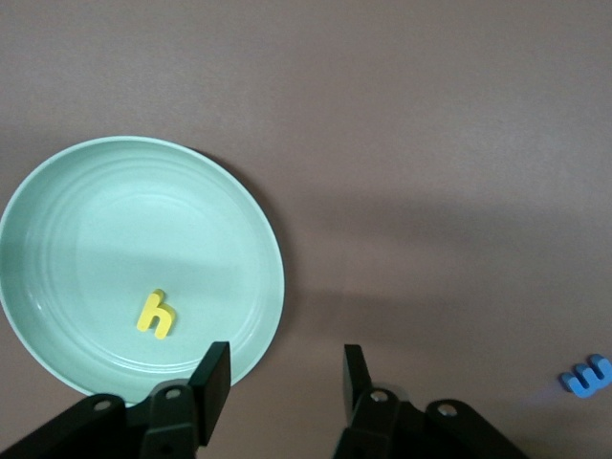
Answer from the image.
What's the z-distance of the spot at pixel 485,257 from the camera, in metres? 0.286 metres
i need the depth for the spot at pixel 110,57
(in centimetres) 25.0 centimetres
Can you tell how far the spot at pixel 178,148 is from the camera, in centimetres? 23.8 centimetres
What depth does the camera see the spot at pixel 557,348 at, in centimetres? 30.4 centimetres
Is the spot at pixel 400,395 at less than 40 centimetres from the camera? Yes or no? Yes
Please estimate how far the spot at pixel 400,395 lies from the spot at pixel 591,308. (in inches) 6.7 inches
